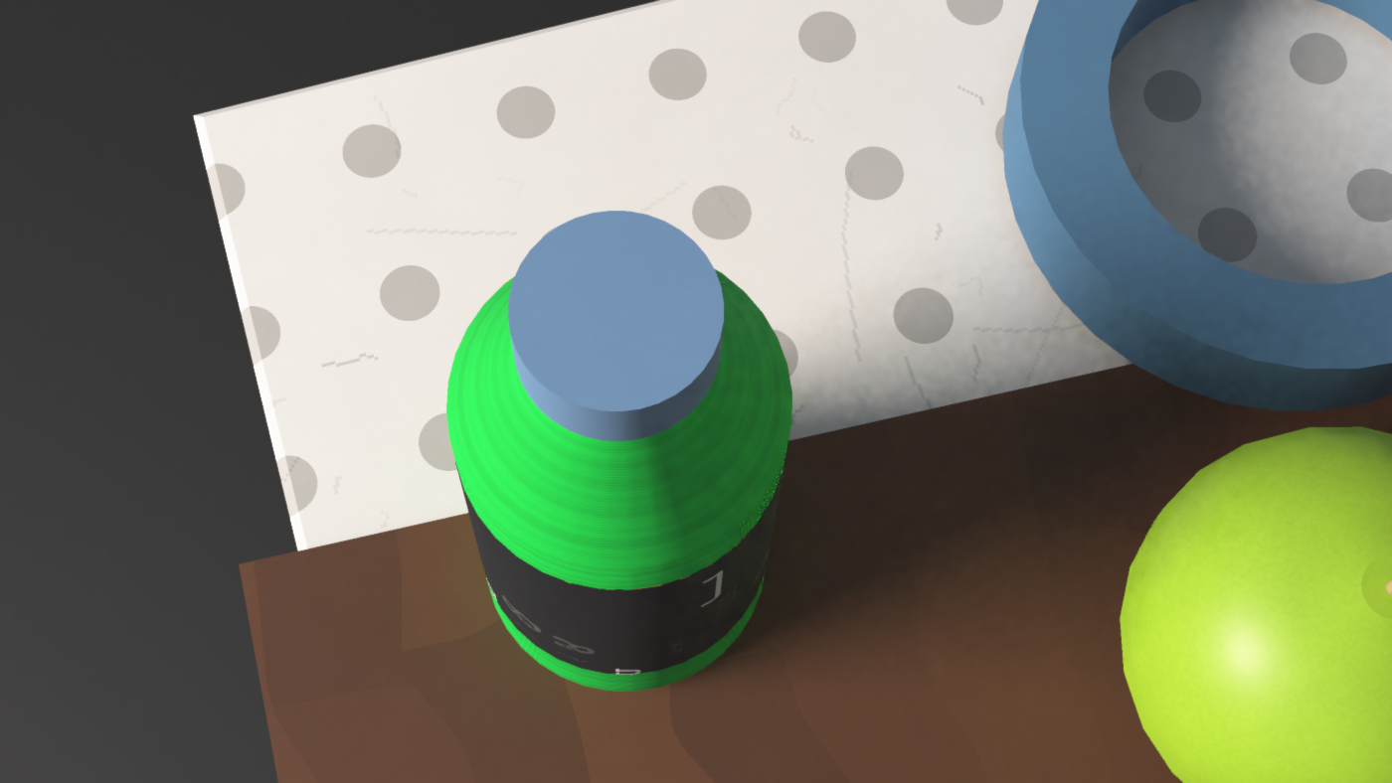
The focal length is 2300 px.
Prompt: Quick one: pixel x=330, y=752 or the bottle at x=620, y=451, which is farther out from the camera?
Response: pixel x=330, y=752

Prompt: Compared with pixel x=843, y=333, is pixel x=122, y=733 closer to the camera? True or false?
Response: false

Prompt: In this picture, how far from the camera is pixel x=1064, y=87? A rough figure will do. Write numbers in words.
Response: forty-five centimetres

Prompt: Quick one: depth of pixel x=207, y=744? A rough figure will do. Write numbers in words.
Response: one hundred three centimetres

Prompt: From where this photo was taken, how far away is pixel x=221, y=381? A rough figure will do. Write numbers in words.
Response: one hundred nine centimetres

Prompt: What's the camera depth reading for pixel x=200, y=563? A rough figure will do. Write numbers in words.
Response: one hundred six centimetres

